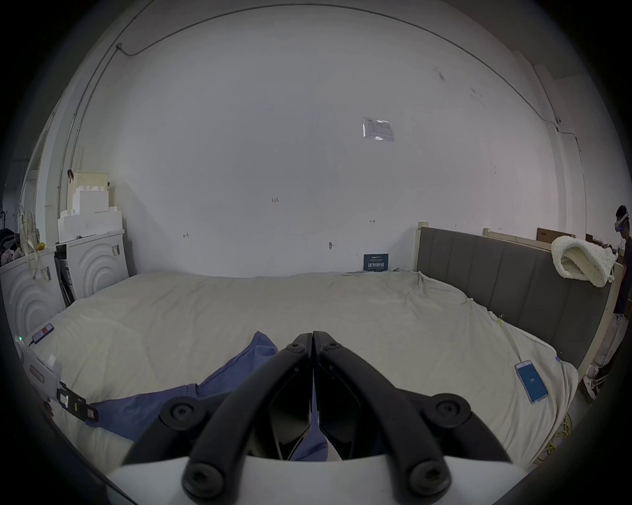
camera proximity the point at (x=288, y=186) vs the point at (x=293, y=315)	The point at (x=293, y=315)
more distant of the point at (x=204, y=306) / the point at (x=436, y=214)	The point at (x=436, y=214)
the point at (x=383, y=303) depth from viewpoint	71.9 cm
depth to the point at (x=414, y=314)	61.0 cm
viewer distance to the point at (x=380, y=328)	55.3 cm
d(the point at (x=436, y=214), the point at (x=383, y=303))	90.5 cm
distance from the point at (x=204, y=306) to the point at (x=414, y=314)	83.3 cm
